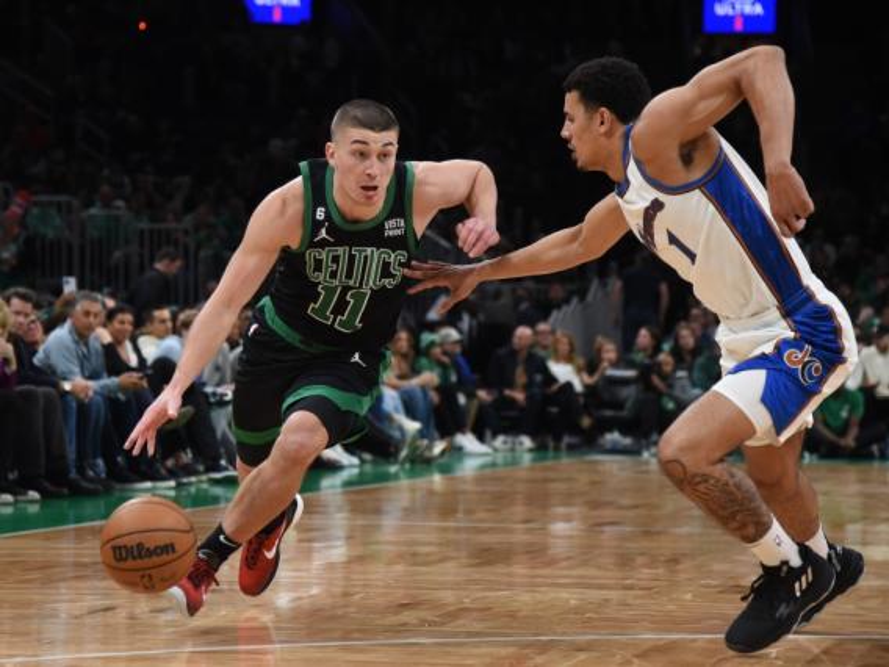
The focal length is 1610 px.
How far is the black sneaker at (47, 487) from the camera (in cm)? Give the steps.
Edge pixels: (23, 479), (65, 496)
Actual size across the view: about 31.5 cm
Size in the image = sqrt((65 - 23)^2 + (496 - 479)^2) = 45 px
Depth = focal length * actual size / size in the image = 1610 * 31.5 / 45 = 1127.0 cm
